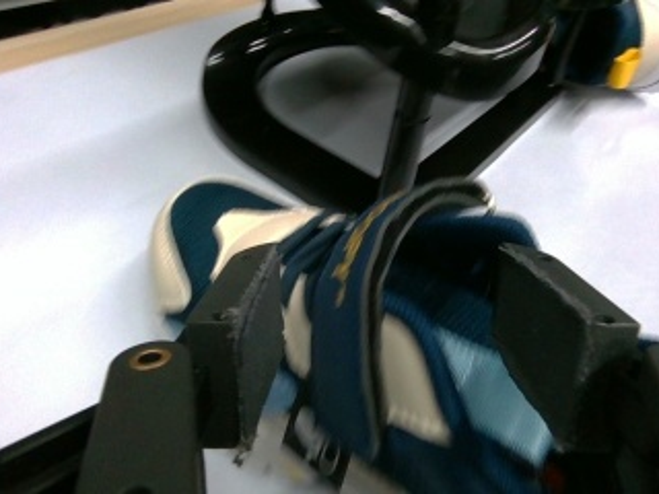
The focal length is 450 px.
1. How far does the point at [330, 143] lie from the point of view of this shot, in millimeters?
308 millimeters
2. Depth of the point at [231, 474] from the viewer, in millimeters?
164 millimeters
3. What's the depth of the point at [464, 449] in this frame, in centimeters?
11.5 centimeters
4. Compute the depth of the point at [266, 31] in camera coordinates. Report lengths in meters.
0.380 meters
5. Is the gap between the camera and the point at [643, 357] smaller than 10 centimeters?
yes
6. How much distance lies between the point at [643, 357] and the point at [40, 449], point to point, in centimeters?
8.7 centimeters
